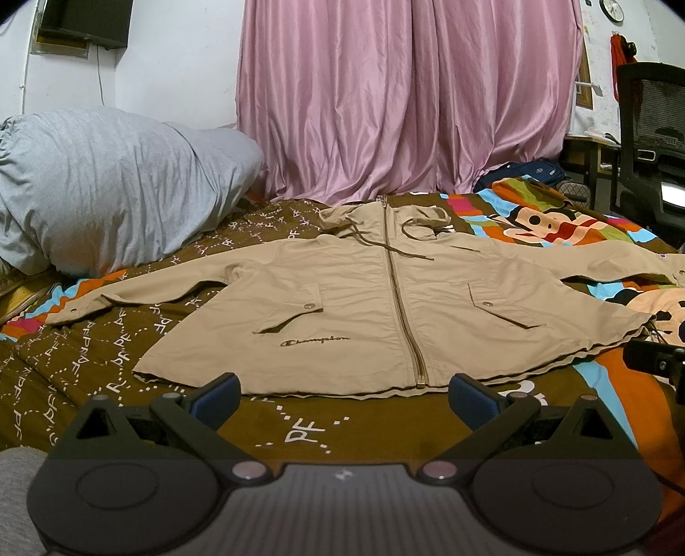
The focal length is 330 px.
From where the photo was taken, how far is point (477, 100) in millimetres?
1256

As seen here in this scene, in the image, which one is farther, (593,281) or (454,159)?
(454,159)

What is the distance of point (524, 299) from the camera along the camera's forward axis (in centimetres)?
41.1

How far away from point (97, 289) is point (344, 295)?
528 mm

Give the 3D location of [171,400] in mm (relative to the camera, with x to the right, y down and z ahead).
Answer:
(-53, 37, 85)

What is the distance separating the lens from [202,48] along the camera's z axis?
1.248m

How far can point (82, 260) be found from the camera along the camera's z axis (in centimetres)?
59.3

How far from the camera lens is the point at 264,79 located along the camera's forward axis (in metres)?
1.234

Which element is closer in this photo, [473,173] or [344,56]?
[344,56]

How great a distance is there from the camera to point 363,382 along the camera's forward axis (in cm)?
27.1

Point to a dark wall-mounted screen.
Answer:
[85, 15]

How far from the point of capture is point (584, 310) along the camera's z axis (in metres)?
0.342

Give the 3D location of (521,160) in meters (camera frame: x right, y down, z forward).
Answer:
(0.892, -0.603, 1.378)

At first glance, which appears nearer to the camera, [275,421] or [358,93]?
[275,421]

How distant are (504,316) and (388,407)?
219mm

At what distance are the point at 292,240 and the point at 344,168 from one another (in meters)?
0.584

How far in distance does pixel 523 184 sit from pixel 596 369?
1.044 m

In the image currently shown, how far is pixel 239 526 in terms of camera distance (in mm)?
40

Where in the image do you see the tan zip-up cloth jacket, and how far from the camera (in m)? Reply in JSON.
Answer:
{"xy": [385, 309], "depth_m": 0.422}
